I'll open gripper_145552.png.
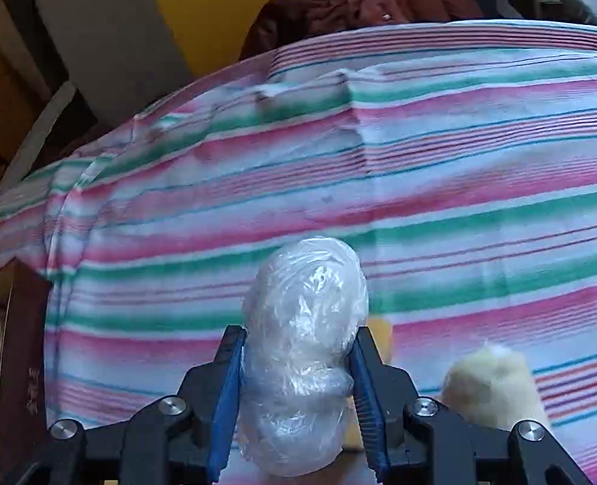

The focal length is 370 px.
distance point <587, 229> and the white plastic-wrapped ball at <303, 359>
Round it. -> It comes to 20 cm.
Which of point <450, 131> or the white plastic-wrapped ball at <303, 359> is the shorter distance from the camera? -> That would be the white plastic-wrapped ball at <303, 359>.
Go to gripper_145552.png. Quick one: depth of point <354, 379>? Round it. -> 10 cm, roughly.
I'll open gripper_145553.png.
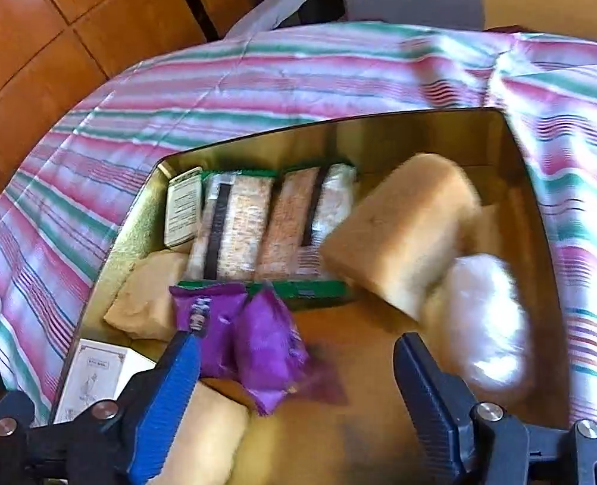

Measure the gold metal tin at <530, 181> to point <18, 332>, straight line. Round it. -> 49 cm or so.
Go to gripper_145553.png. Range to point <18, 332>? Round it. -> 32 cm, roughly.
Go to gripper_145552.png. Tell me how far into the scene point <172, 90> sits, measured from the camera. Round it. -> Close to 87 cm.
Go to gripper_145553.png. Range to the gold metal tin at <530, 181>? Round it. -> Close to 16 cm.
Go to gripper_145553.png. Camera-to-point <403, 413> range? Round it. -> I'd say 17 cm.
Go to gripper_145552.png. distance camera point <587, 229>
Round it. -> About 18 cm.
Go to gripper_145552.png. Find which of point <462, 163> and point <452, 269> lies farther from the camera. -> Point <462, 163> is farther.
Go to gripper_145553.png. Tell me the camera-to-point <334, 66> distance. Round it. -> It's 38 cm away.
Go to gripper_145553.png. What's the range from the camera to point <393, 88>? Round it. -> That's 32 cm.
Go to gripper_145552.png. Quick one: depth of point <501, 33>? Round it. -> 28 cm, roughly.
